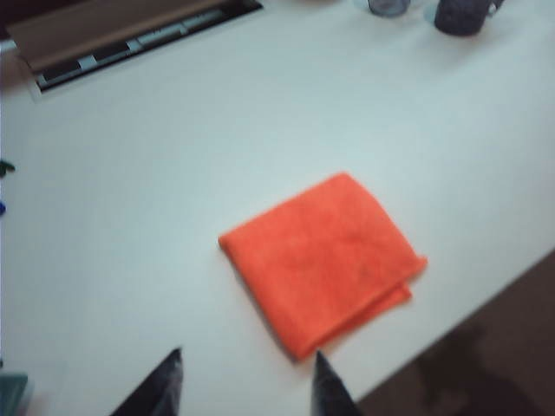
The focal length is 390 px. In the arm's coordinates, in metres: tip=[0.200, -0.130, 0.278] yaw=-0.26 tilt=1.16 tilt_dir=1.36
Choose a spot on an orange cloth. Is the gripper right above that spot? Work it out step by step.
Orange cloth: pixel (325, 261)
Going straight down, the gripper lands: below the picture
Offset right in the picture ≈ 0.024 m
Offset up in the picture ≈ 0.163 m
Picture right, in the arm's axes = (cos(yaw), sin(yaw)) = (cos(-0.26), sin(-0.26)) = (0.966, -0.257)
Picture up, in the arm's axes = (-sin(yaw), cos(yaw)) = (0.257, 0.966)
Move = offset right · picture right + offset up · picture up = 0.024 · (0.966, -0.257) + 0.163 · (0.257, 0.966) = (0.065, 0.151) m
Target = tip + move = (0.200, -0.130) + (0.065, 0.151) = (0.265, 0.021) m
Distance to move = √(0.065² + 0.151²) = 0.164 m
Lined up (within 0.02 m)? 0.164 ≥ 0.02, so no
